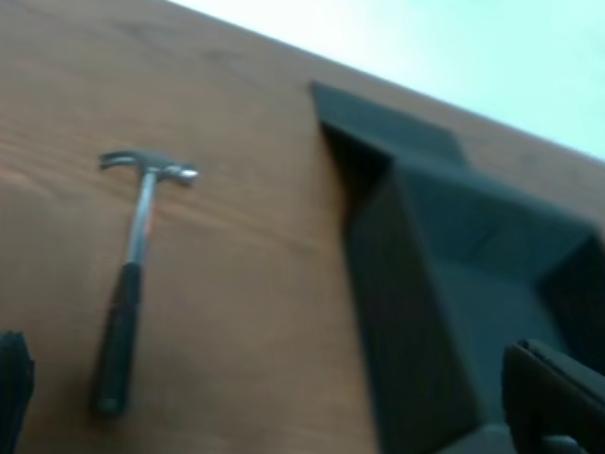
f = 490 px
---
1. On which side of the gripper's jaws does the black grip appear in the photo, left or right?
left
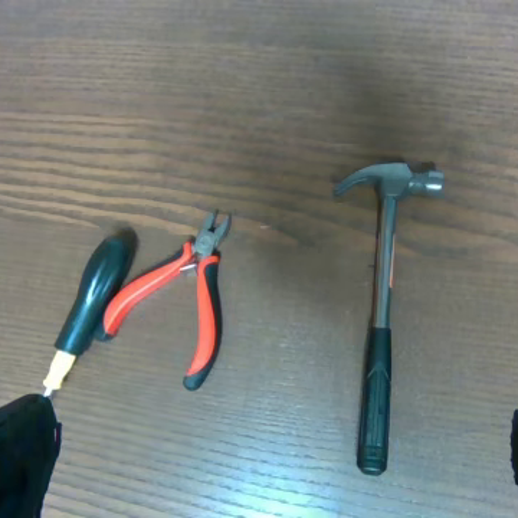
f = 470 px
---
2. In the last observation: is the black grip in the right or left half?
right
